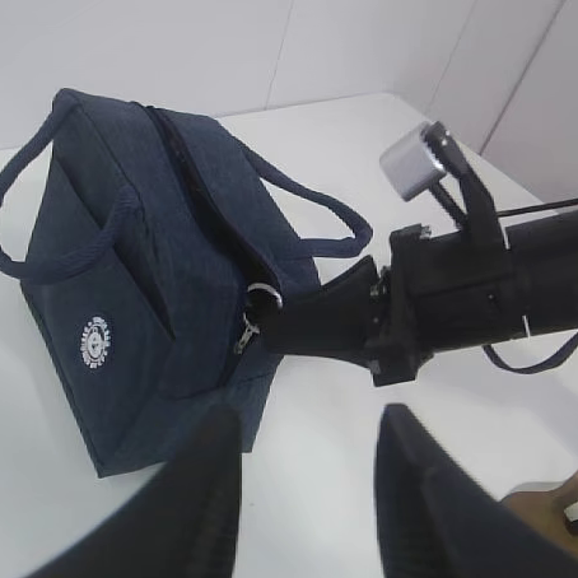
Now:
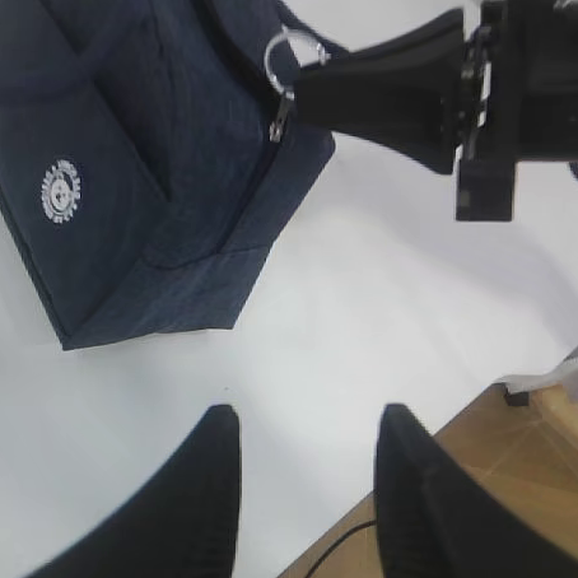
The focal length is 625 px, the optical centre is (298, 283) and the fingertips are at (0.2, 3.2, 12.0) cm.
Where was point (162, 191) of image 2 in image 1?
[168, 334]
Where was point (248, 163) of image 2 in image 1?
[230, 307]
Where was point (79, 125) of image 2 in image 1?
[109, 288]
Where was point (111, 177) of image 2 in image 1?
[132, 326]
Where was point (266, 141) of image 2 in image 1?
[243, 291]
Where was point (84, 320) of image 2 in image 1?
[115, 448]
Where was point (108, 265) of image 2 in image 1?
[133, 397]
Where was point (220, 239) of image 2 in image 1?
[223, 373]
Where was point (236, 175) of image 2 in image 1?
[220, 316]
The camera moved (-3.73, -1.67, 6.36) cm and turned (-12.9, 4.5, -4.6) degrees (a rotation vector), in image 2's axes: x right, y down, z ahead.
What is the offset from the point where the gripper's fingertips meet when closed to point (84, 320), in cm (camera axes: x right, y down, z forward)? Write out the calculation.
Match in image 1: (115, 448)
Lens distortion: small
With the camera's turn undone = (115, 448) rotated by (12.9, -4.5, 4.6) degrees = (60, 289)
Parallax in y = 289 - 320 = -31 px
Pixels from centre = 289 - 283 = 6 px
Depth = (focal length * move down - pixels from centre * move ahead) / parallax = (625 * (-1.67) - 6 * 6.36) / (-31) = (-1043.75 - 38.16) / (-31) = -1081.91 / (-31) = 34.9 cm
Right of the camera = (x - centre x) * depth / focal length = (84 - 298) * 34.9 / 625 = -11.9 cm
Down from the camera = (y - centre y) * depth / focal length = (320 - 283) * 34.9 / 625 = 2.1 cm
From the fingertips = (right, down, depth) - fingertips = (-11.9, 2.1, 34.9) - (0.2, 3.2, 12.0) = (-12.1, -1.1, 22.9) cm
Would closing now pinch that exact spot? no
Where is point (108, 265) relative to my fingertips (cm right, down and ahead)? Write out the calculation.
Match in image 1: (133, 397)
Lens distortion: small
With the camera's turn undone = (133, 397) rotated by (12.9, -4.5, 4.6) degrees = (79, 240)
Parallax in x = 79 - 108 = -29 px
Pixels from centre = 79 - 298 = -219 px
Depth = (focal length * move right - pixels from centre * move ahead) / parallax = (625 * (-3.73) - (-219) * 6.36) / (-29) = (-2331.25 - (-1392.84)) / (-29) = -938.41 / (-29) = 32.4 cm
Right of the camera = (x - centre x) * depth / focal length = (108 - 298) * 32.4 / 625 = -9.8 cm
Down from the camera = (y - centre y) * depth / focal length = (265 - 283) * 32.4 / 625 = -0.9 cm
From the fingertips = (right, down, depth) - fingertips = (-9.8, -0.9, 32.4) - (0.2, 3.2, 12.0) = (-10.0, -4.1, 20.4) cm
Would closing now pinch that exact spot? no
